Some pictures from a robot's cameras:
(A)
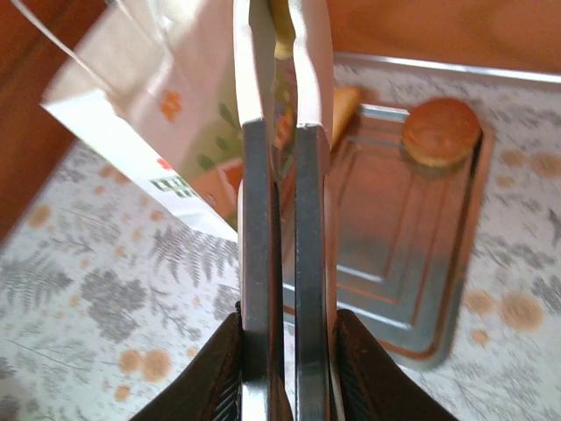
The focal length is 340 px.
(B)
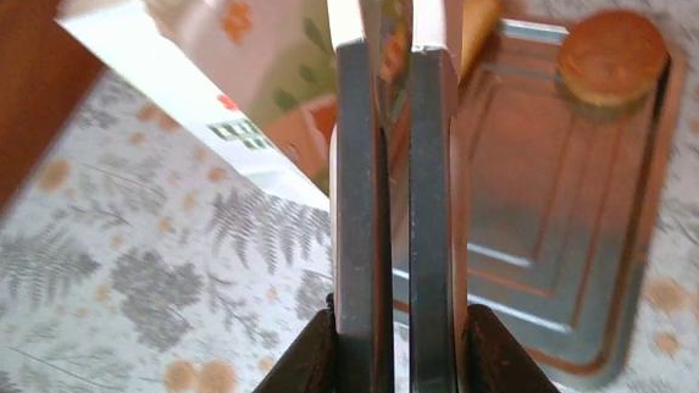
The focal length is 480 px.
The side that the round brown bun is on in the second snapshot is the right.
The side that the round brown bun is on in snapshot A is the right.
